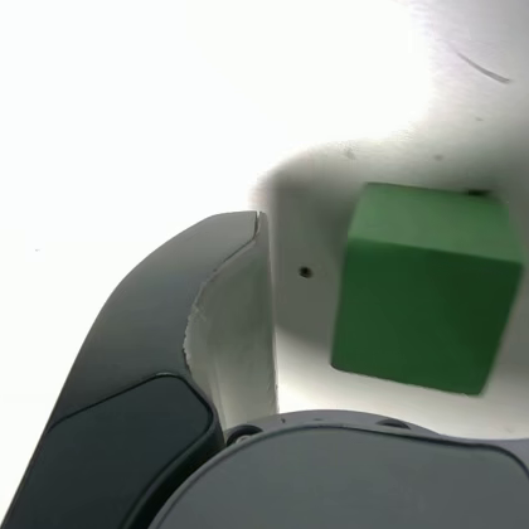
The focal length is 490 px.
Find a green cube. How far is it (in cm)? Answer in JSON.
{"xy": [433, 267], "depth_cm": 11.0}
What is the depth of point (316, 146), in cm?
14.5
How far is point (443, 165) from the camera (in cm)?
13.8
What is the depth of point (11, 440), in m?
0.264
